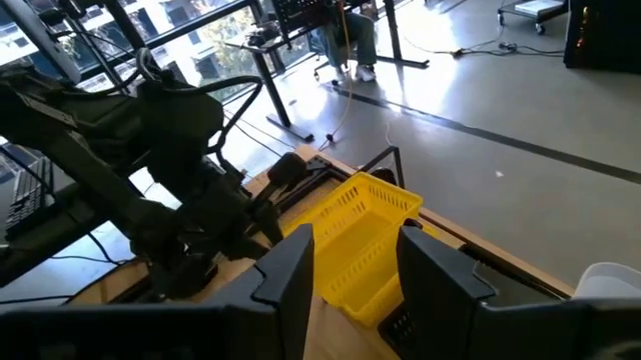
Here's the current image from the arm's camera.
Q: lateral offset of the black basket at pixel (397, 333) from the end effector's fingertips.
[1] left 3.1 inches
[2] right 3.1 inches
2
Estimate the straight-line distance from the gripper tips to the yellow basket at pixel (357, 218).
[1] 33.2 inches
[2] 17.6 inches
2
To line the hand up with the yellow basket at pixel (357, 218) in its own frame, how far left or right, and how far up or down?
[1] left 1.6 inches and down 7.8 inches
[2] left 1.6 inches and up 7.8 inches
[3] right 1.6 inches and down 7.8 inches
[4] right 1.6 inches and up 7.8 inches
3
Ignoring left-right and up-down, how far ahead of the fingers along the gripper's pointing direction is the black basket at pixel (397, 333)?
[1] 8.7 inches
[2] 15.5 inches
1
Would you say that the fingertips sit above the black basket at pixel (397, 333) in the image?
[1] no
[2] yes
2
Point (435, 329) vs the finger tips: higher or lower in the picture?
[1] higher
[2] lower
2
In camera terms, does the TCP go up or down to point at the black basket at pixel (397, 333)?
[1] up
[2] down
2
